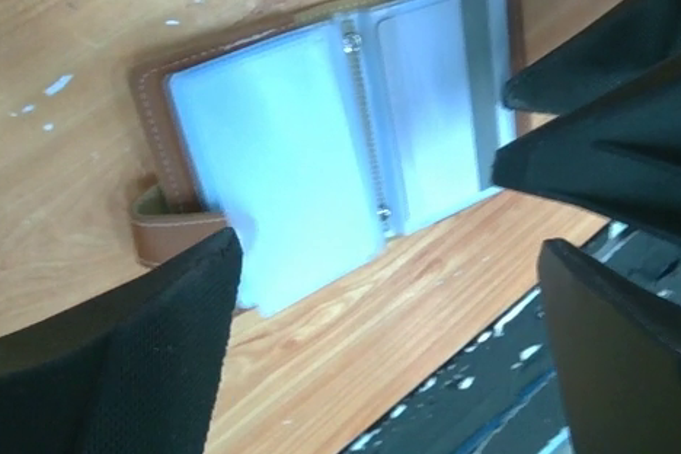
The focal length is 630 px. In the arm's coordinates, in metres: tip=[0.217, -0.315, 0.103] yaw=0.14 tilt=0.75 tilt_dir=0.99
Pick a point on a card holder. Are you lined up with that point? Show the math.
Card holder: pixel (329, 125)
Going straight down, the gripper lands at: (269, 155)
Error right in the image ≈ 0.023 m
Error up in the image ≈ 0.008 m
Image right, in the arm's axes = (cos(yaw), sin(yaw)) = (cos(0.14), sin(0.14)) = (0.990, 0.140)
Image up, in the arm's axes = (-sin(yaw), cos(yaw)) = (-0.140, 0.990)
Move = error right × image right + error up × image up = 0.023 × (0.990, 0.140) + 0.008 × (-0.140, 0.990) = (0.022, 0.011) m
New position = tip + move = (0.217, -0.315) + (0.022, 0.011) = (0.239, -0.304) m
Length of the move = √(0.022² + 0.011²) = 0.025 m
Lined up (within 0.02 m)? 0.025 ≥ 0.02, so no
